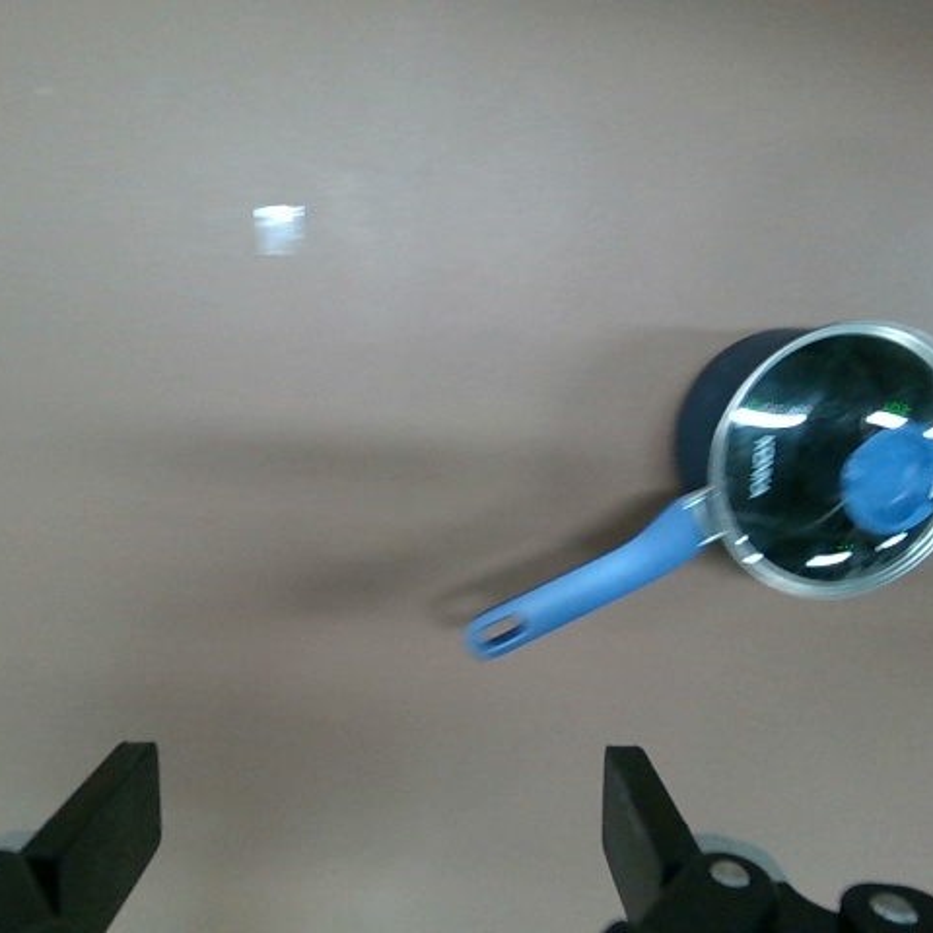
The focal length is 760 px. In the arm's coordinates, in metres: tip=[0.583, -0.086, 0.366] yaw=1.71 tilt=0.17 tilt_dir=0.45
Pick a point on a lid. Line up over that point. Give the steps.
Lid: pixel (846, 446)
Spot straight below the gripper: (387, 434)
Offset right in the image ≈ 0.276 m
Offset up in the image ≈ 0.001 m
Image right, in the arm's axes = (cos(yaw), sin(yaw)) = (cos(1.71), sin(1.71)) = (-0.139, 0.990)
Image up, in the arm's axes = (-sin(yaw), cos(yaw)) = (-0.990, -0.139)
Move = offset right × image right + offset up × image up = 0.276 × (-0.139, 0.990) + 0.001 × (-0.990, -0.139) = (-0.039, 0.273) m
Goal = tip + move = (0.583, -0.086) + (-0.039, 0.273) = (0.544, 0.187) m
Distance to move = √((-0.039)² + 0.273²) = 0.276 m
Lined up before the move (within 0.02 m)? 0.276 ≥ 0.02, so no
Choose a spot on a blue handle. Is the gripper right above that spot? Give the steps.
Blue handle: pixel (673, 535)
Spot straight below the gripper: (387, 434)
Offset right in the image ≈ 0.175 m
Offset up in the image ≈ -0.054 m
Image right, in the arm's axes = (cos(yaw), sin(yaw)) = (cos(1.71), sin(1.71)) = (-0.139, 0.990)
Image up, in the arm's axes = (-sin(yaw), cos(yaw)) = (-0.990, -0.139)
Move = offset right × image right + offset up × image up = 0.175 × (-0.139, 0.990) + (-0.054) × (-0.990, -0.139) = (0.029, 0.181) m
Goal = tip + move = (0.583, -0.086) + (0.029, 0.181) = (0.612, 0.095) m
Distance to move = √(0.029² + 0.181²) = 0.183 m
Lined up (within 0.02 m)? 0.183 ≥ 0.02, so no
